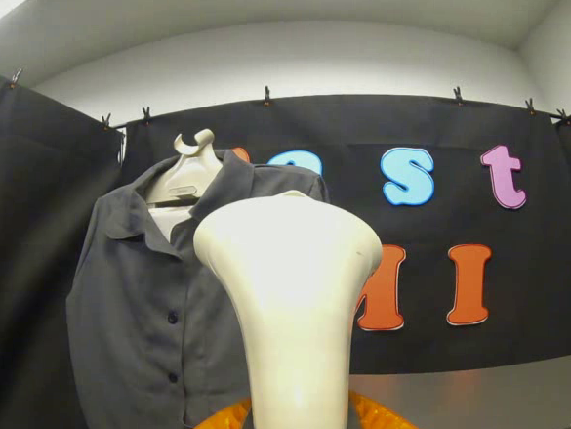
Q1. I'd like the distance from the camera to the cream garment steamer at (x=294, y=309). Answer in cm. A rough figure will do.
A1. 12

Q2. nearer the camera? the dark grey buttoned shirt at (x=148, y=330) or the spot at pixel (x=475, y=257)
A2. dark grey buttoned shirt at (x=148, y=330)

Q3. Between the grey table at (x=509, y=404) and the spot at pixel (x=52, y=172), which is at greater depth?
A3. spot at pixel (x=52, y=172)

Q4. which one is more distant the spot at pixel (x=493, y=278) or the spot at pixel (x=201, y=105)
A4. spot at pixel (x=201, y=105)

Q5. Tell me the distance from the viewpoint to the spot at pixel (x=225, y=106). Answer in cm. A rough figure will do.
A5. 148

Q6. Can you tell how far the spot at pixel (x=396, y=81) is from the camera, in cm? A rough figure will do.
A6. 176

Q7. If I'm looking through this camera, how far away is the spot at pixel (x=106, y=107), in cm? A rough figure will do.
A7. 221

